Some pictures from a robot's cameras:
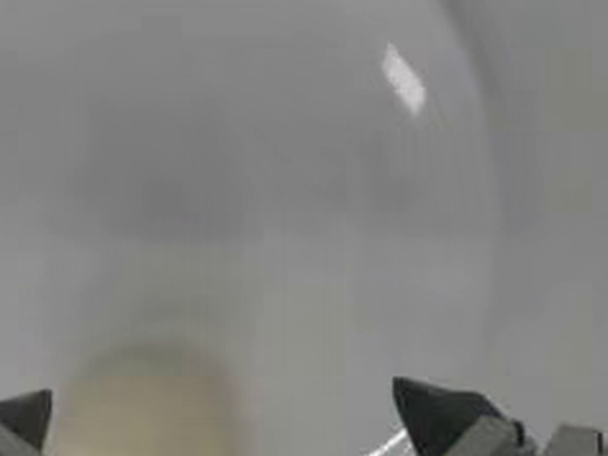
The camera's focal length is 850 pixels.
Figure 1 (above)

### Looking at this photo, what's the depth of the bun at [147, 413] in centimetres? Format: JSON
{"value_cm": 36.3}

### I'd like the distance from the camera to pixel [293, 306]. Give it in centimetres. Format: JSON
{"value_cm": 38.2}

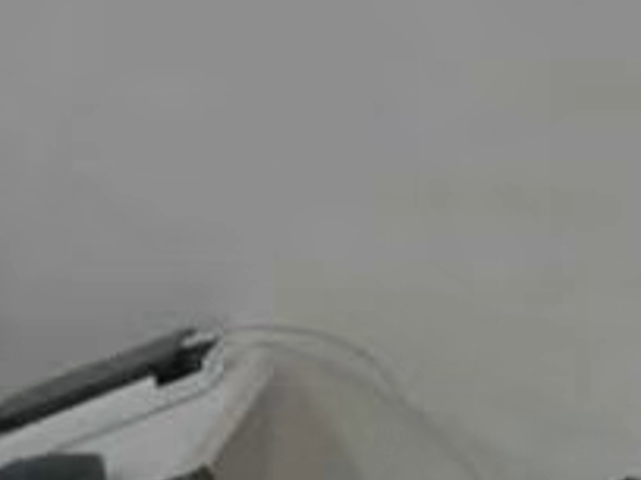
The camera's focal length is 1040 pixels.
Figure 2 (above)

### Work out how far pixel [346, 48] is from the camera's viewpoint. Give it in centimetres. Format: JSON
{"value_cm": 69.2}

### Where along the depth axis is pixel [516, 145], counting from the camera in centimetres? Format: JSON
{"value_cm": 67.6}

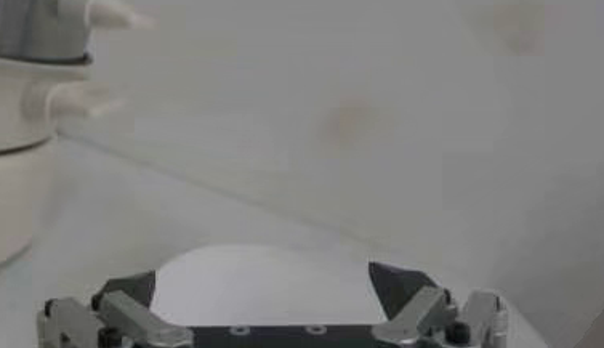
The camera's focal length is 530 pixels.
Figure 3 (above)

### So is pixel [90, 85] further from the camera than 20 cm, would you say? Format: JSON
{"value": true}

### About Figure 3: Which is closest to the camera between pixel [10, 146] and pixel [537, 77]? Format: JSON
{"value": "pixel [10, 146]"}

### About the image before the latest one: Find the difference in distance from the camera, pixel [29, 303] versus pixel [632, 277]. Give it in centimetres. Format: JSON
{"value_cm": 12.0}

